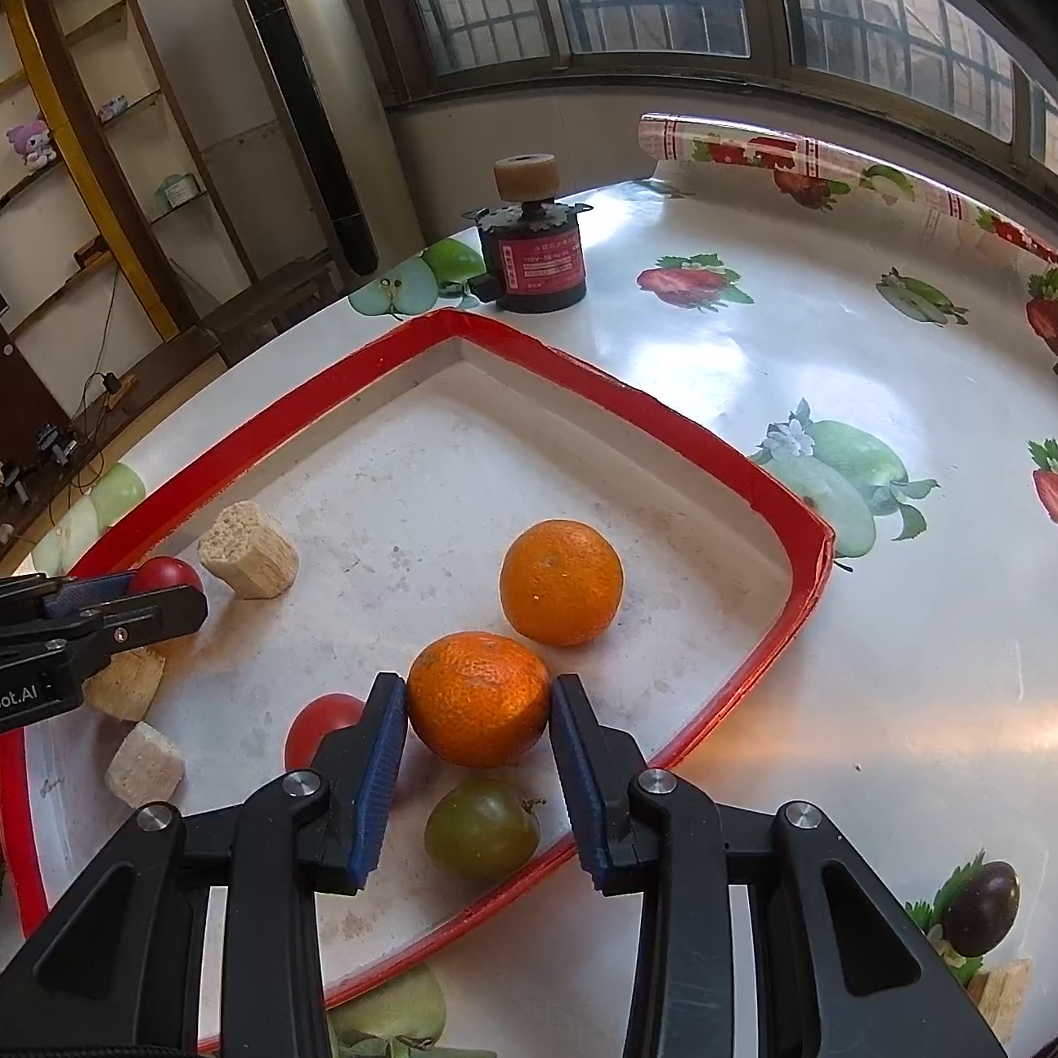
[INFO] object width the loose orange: 1.3 inches
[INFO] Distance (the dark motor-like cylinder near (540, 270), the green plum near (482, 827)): 10.3 inches
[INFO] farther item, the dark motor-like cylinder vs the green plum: the dark motor-like cylinder
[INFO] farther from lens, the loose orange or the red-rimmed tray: the red-rimmed tray
